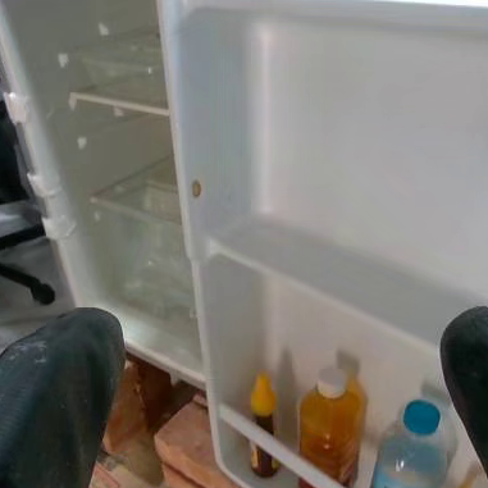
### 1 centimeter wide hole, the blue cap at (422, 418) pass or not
No.

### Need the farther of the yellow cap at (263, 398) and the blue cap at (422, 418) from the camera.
The yellow cap.

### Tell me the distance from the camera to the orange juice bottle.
52.6 centimeters.

